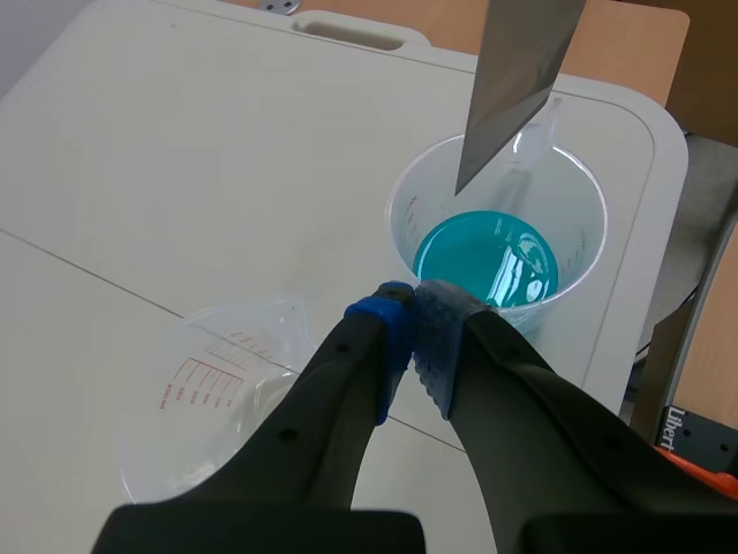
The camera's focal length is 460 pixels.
[INFO] depth order the point at <130, 44> vs the point at <699, 185> - farther: point at <699, 185>
[INFO] depth order the point at <121, 165> vs the point at <452, 34> - farther: point at <452, 34>
[INFO] further back: the point at <379, 32> or the point at <190, 233>: point at <379, 32>
